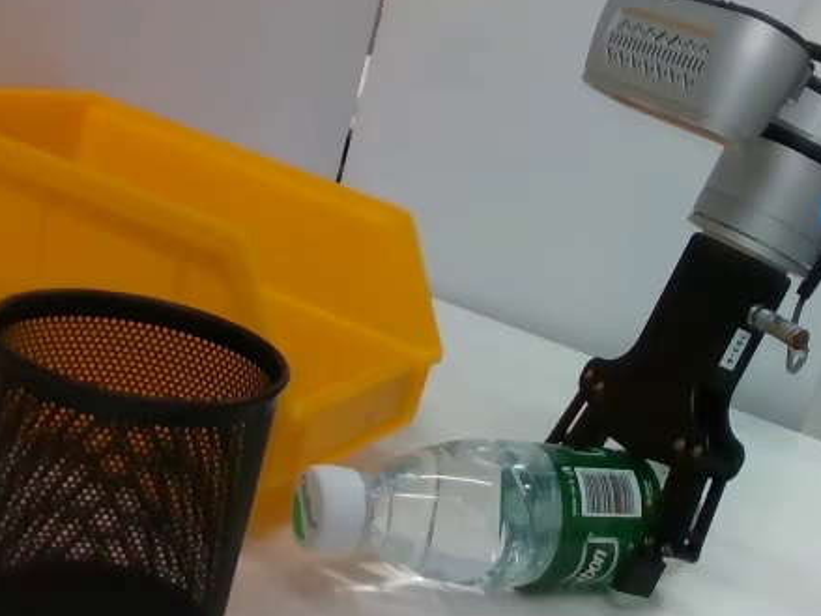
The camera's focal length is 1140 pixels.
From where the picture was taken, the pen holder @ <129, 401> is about 0.294 m away.
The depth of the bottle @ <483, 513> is 0.435 m.
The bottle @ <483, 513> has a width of 0.057 m.
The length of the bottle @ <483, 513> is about 0.148 m.
